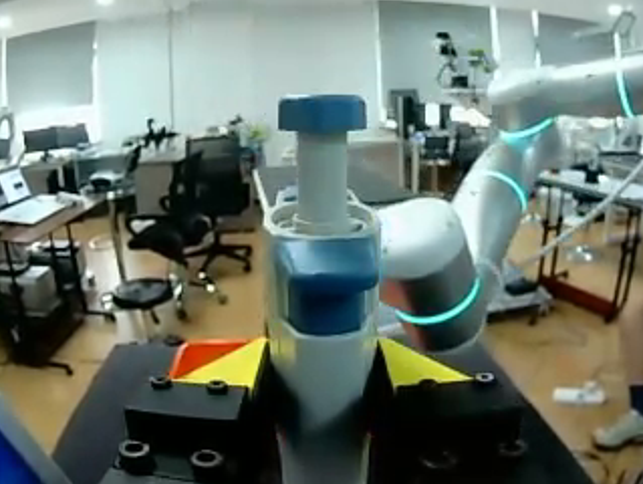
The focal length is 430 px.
<question>how far away is point (41, 21) from the camera in this shot
Round it. Tell me briefly.</question>
<answer>About 3.9 meters from the camera.</answer>
<question>What is the distance between the camera and point (259, 31)? Round it. Answer in a sentence.</question>
<answer>I'd estimate 4.7 meters.</answer>
<question>Judging from the image, how far is point (248, 5) from point (41, 21)? Round it. Tell me briefly.</question>
<answer>About 2.7 meters apart.</answer>
<question>What distance separates point (381, 156) from the camera? Round it. Tell me briefly.</question>
<answer>Roughly 5.2 meters.</answer>
<question>camera to point (416, 31) distance pls
Round it. Answer in a sentence.</question>
<answer>I'd say 4.9 meters.</answer>
